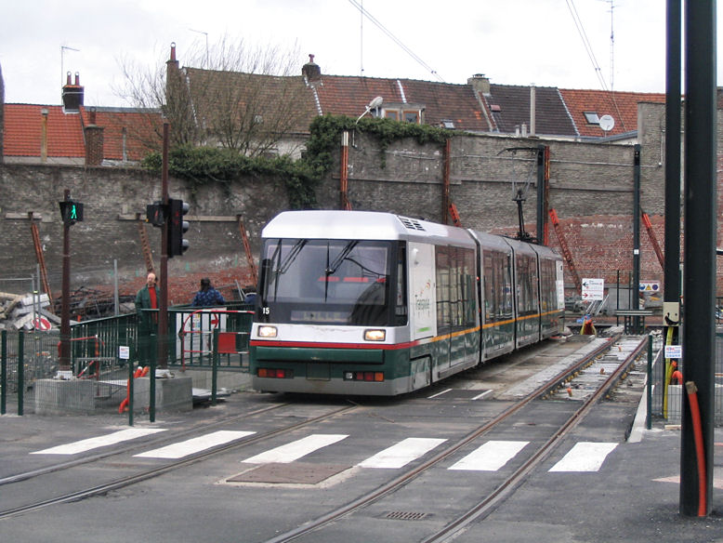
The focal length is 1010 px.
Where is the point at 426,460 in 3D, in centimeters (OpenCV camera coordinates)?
(70, 206, 1095)

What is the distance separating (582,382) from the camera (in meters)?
19.3

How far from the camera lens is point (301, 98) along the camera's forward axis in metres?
44.1

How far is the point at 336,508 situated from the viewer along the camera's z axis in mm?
8586

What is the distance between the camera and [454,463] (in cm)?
1082

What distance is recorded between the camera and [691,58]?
25.4 ft

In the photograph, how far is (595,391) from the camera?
17.6 meters

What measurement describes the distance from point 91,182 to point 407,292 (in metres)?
19.7

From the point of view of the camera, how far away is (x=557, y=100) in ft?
201

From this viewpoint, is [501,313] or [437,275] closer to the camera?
[437,275]

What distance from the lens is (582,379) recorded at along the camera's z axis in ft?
65.0

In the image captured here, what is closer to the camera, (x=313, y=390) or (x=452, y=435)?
(x=452, y=435)

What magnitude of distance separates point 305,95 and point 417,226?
96.2 ft

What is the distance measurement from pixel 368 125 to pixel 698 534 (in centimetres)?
3360

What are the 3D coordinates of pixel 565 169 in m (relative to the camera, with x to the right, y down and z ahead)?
(9.12, -4.55, 44.97)

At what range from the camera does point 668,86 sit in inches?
516

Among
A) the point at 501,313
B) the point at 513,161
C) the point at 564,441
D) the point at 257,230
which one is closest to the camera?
the point at 564,441

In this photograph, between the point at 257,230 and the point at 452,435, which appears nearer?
the point at 452,435

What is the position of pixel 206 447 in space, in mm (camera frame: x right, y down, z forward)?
(-1816, 2067, 11805)

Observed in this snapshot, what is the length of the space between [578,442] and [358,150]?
1132 inches

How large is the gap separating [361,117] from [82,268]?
13540mm

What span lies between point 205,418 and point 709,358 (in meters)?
8.32

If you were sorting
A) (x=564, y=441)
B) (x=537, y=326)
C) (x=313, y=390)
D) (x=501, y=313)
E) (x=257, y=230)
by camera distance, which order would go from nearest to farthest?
(x=564, y=441), (x=313, y=390), (x=501, y=313), (x=537, y=326), (x=257, y=230)
